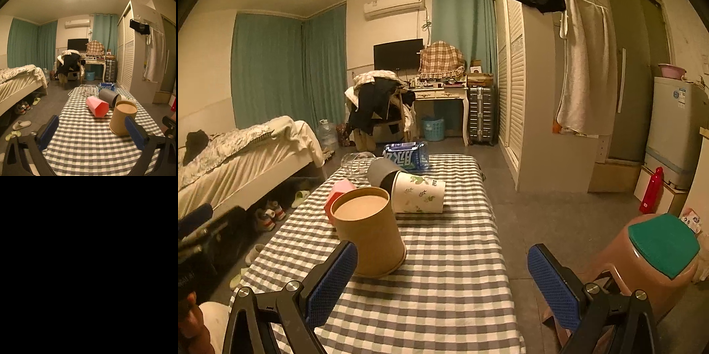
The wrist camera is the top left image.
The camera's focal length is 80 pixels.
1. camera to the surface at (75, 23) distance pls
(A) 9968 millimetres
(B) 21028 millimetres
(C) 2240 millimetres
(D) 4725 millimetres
C
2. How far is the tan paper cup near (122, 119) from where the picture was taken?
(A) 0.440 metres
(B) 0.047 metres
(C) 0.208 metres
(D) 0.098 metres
C
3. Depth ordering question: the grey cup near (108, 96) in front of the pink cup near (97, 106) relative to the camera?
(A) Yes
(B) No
B
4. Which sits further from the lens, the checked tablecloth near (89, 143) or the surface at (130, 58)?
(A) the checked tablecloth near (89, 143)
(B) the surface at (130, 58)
B
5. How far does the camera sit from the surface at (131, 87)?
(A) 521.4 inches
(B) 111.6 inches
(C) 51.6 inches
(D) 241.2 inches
C
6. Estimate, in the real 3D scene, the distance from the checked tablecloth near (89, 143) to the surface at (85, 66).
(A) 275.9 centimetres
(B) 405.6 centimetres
A
